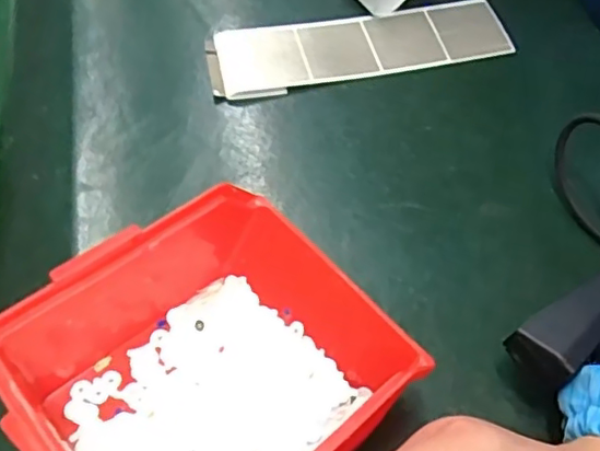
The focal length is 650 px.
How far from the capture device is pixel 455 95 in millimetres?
406

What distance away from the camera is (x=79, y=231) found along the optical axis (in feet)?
1.144

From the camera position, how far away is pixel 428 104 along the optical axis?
1.320 ft

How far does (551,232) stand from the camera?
346mm

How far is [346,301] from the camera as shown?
0.965 feet

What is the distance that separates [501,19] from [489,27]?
0.049 ft

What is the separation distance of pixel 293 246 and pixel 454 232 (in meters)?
0.095

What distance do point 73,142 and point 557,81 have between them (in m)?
0.299

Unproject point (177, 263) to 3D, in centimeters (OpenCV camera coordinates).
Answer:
(-6.0, 1.8, 33.0)

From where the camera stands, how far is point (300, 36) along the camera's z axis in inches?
16.57

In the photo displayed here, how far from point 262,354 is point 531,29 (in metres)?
0.289

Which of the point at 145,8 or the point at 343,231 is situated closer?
the point at 343,231

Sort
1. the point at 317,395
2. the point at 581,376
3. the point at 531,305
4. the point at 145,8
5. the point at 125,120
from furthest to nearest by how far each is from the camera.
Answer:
the point at 145,8 > the point at 125,120 > the point at 531,305 > the point at 317,395 > the point at 581,376

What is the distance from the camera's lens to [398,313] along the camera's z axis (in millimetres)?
326

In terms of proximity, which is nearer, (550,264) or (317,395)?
(317,395)

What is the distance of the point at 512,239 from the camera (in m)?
0.345

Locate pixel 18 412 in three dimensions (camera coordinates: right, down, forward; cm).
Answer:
(-9.5, 6.3, 23.4)

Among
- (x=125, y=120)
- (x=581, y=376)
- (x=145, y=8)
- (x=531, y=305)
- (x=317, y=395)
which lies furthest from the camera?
(x=145, y=8)

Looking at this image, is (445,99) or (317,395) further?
(445,99)

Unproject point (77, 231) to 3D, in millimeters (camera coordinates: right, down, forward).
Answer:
(-113, 3, 349)

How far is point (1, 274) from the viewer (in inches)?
13.21

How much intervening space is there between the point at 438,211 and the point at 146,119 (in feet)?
0.587

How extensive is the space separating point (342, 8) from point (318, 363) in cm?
25.7
